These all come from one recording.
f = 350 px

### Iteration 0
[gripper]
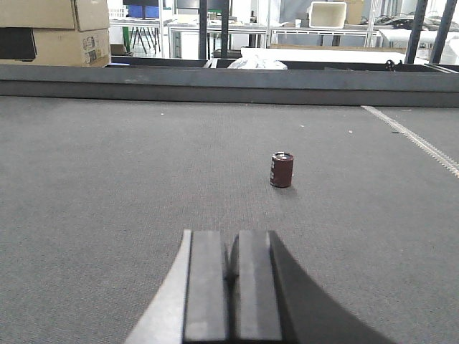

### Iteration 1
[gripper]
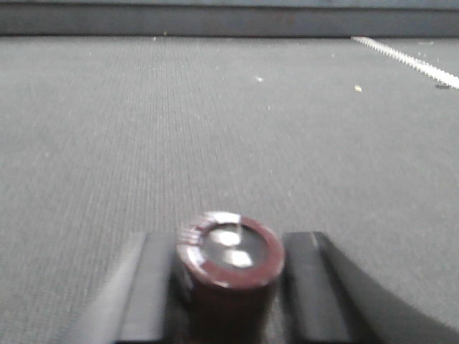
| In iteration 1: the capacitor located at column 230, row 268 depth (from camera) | 9.0 cm |
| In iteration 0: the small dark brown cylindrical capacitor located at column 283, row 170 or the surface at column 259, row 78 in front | The small dark brown cylindrical capacitor located at column 283, row 170 |
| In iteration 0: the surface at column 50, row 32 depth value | 92.1 cm |
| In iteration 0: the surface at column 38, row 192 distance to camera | 47.5 cm |
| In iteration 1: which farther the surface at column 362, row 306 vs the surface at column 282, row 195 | The surface at column 282, row 195 |
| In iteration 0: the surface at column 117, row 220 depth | 41.9 cm |
